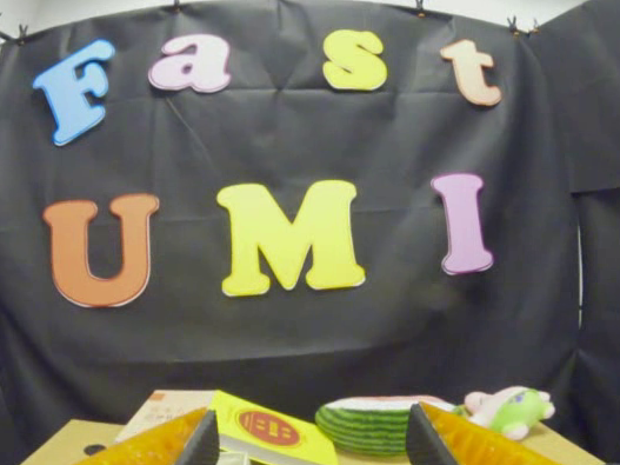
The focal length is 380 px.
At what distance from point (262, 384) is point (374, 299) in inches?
14.59

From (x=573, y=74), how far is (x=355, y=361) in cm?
121.4

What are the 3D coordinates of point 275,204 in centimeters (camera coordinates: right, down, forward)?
(-8.5, -8.1, 94.1)

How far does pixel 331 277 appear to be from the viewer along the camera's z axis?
92.5 centimetres

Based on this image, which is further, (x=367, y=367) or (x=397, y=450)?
(x=367, y=367)

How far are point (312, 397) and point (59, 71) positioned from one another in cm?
138.0

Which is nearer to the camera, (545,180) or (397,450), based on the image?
(397,450)

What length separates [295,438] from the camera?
62.5cm

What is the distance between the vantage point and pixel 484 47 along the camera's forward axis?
1.053m

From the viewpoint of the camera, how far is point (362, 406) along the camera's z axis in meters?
0.643

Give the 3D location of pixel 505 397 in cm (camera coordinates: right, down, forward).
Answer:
(41.7, 39.1, 65.0)

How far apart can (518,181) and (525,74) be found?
0.472 m

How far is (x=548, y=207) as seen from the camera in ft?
3.212

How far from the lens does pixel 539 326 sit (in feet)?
3.081

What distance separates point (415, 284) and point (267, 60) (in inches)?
32.72

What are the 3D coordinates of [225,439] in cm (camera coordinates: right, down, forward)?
(-14.2, 39.3, 53.0)

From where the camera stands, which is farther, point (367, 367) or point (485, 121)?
point (485, 121)

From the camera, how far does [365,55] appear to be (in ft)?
3.368

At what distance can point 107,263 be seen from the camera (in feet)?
2.873

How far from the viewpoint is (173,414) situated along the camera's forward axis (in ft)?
2.088

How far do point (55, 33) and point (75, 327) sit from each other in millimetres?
1177
